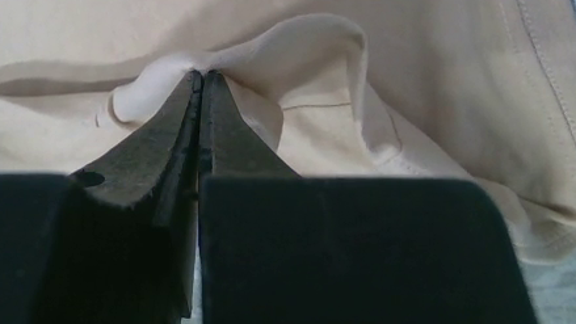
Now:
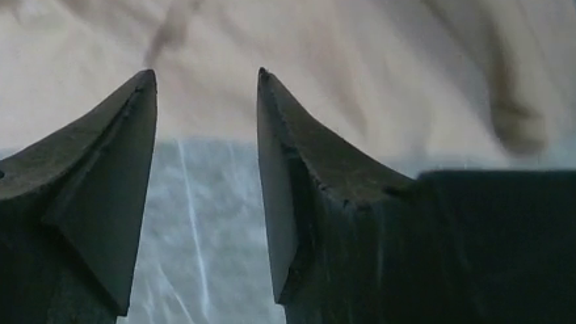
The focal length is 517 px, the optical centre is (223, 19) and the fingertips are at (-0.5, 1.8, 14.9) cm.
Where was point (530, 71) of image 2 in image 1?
[573, 179]
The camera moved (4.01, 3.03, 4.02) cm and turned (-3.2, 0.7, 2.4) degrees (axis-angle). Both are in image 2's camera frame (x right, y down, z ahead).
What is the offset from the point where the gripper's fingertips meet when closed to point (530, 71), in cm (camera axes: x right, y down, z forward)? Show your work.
In image 1: (573, 179)
Lens distortion: small
Corrected for the turn = (573, 179) rotated by (3.2, -0.7, -2.4) degrees = (564, 132)
Parallax in y = 132 - 71 = 61 px
Pixels from centre = 132 - 19 = 113 px
Depth = (focal length * move down - pixels from centre * move ahead) / parallax = (517 * 3.03 - 113 * 4.02) / 61 = (1566.51 - 454.26) / 61 = 1112.25 / 61 = 18.2 cm
Right of the camera ~ 11.0 cm
Down from the camera ~ 1.9 cm
Offset = (right, down, depth) - fingertips = (11.0, 1.9, 18.2) - (-0.5, 1.8, 14.9) = (11.5, 0.1, 3.3) cm
Would the fingertips close on that exact spot? no
